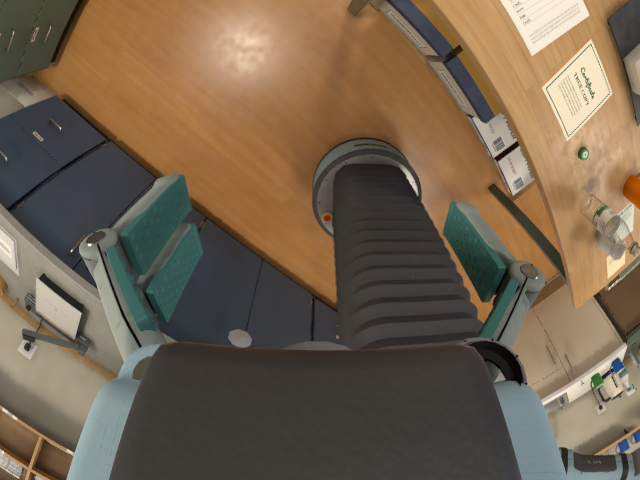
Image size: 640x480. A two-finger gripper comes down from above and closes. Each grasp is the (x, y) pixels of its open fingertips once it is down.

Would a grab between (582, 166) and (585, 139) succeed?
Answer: Yes

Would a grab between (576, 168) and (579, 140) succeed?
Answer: No

